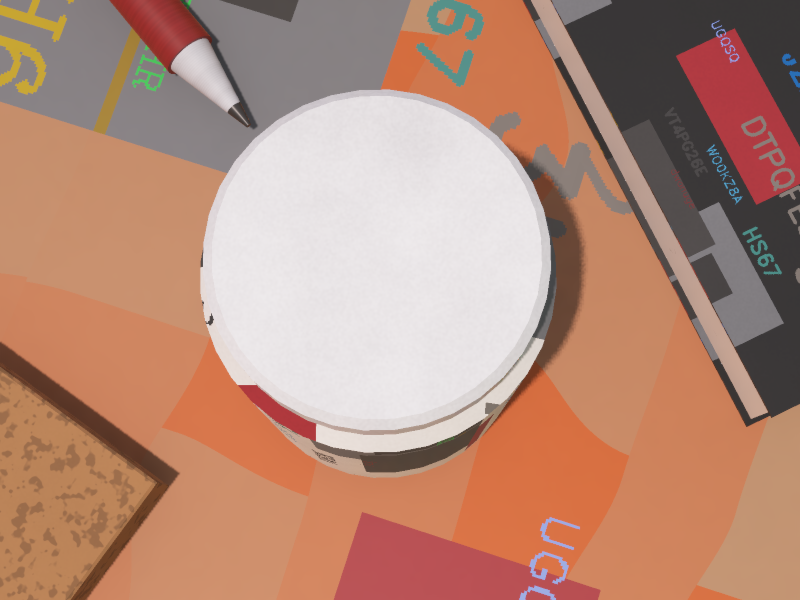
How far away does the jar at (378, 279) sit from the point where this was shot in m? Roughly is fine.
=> 0.28 m
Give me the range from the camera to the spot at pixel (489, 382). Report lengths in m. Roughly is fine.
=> 0.28 m
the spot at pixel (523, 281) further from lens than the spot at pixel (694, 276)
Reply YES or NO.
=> NO
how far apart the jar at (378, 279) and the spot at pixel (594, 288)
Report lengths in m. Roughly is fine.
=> 0.14 m
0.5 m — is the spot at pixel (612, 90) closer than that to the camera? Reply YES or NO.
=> YES
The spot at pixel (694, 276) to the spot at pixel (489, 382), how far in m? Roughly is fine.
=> 0.13 m
